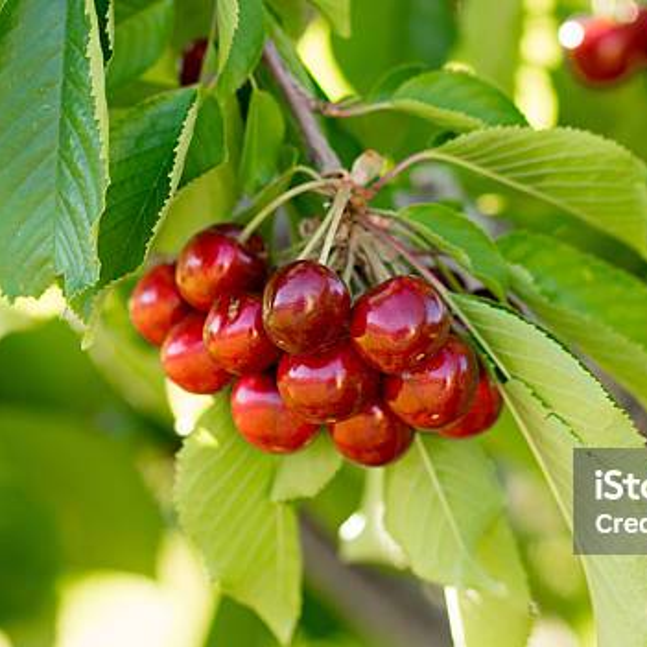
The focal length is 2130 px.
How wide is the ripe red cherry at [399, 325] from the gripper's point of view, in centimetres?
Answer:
around 2.2 centimetres
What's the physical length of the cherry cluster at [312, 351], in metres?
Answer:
around 0.088 metres
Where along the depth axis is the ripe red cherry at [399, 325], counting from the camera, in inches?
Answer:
around 18.6 inches
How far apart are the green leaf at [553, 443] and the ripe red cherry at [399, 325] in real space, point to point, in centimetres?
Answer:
around 4.9 centimetres
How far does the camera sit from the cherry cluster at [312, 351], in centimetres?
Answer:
around 48.6 centimetres
